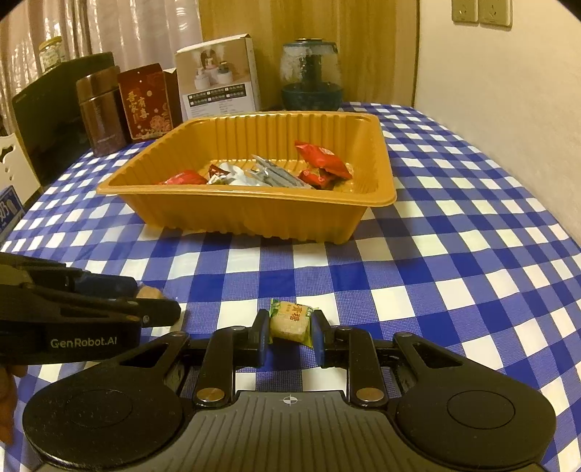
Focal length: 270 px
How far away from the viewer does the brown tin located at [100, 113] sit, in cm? Around 41.3 centimeters
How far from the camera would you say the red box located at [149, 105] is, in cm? Around 44.3 centimeters
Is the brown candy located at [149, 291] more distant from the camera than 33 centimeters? No
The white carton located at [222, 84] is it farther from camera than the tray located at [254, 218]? Yes
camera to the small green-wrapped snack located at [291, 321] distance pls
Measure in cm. Around 14.7 centimeters
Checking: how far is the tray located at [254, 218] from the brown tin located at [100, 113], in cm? Around 49.6 centimeters
